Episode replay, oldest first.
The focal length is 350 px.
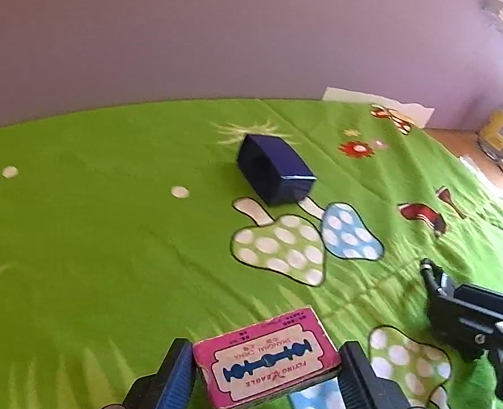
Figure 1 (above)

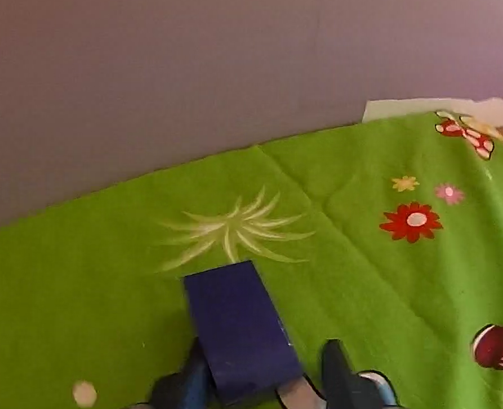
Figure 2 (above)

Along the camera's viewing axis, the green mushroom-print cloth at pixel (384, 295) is 146mm out.
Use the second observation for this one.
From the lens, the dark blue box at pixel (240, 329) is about 110mm away.
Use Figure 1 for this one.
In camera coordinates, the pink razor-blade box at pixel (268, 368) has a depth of 104mm.
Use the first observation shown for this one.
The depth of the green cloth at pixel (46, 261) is 142mm.
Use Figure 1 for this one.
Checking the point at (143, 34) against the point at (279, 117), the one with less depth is the point at (143, 34).
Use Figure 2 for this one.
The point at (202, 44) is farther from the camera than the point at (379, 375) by 52mm.
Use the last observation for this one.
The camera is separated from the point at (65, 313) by 134mm.
